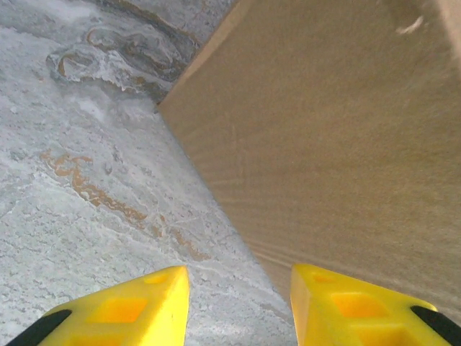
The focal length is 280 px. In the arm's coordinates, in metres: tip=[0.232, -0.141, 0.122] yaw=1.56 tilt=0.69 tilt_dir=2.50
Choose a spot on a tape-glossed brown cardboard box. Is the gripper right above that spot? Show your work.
Tape-glossed brown cardboard box: pixel (314, 113)
Spot straight below the gripper: (166, 239)
Error right in the picture ≈ 0.012 m
Error up in the picture ≈ 0.051 m
Picture right, in the arm's axes = (cos(yaw), sin(yaw)) = (cos(1.56), sin(1.56)) = (0.011, 1.000)
Picture up, in the arm's axes = (-sin(yaw), cos(yaw)) = (-1.000, 0.011)
Move = error right × picture right + error up × picture up = 0.012 × (0.011, 1.000) + 0.051 × (-1.000, 0.011) = (-0.051, 0.013) m
New position = tip + move = (0.232, -0.141) + (-0.051, 0.013) = (0.181, -0.128) m
Distance to move = √((-0.051)² + 0.013²) = 0.053 m
Lined up (within 0.02 m)? 0.053 ≥ 0.02, so no
